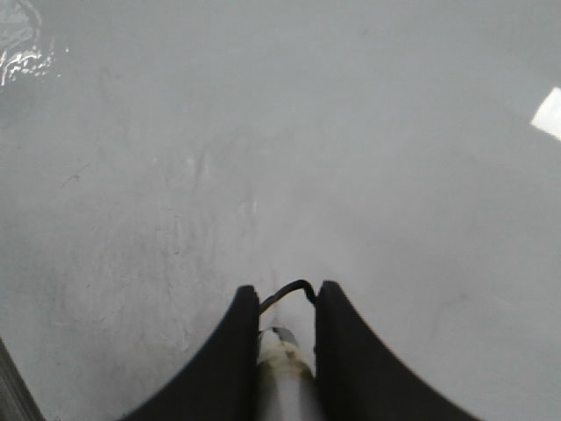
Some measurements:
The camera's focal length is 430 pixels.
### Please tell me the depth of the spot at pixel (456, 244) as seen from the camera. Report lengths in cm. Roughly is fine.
17 centimeters

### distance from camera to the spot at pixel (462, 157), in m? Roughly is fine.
0.18 meters

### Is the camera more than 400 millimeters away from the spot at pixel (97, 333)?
no

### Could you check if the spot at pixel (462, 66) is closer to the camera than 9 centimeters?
no

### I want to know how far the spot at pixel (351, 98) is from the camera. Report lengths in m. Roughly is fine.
0.20 meters

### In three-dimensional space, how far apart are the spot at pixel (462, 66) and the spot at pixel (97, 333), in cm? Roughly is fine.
21 centimeters

